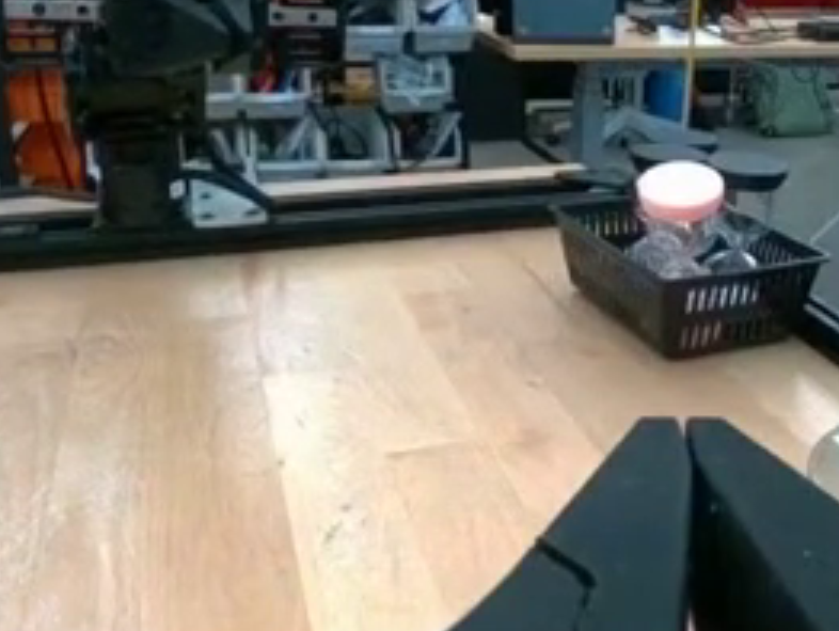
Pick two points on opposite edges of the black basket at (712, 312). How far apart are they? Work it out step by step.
Actual size ≈ 15.2 cm
Edges: (567, 262), (803, 310)
Apparent size = √((803 − 567)² + (310 − 262)²) = 241 px
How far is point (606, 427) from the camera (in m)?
0.500
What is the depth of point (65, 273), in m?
0.671
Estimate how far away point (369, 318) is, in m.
0.617
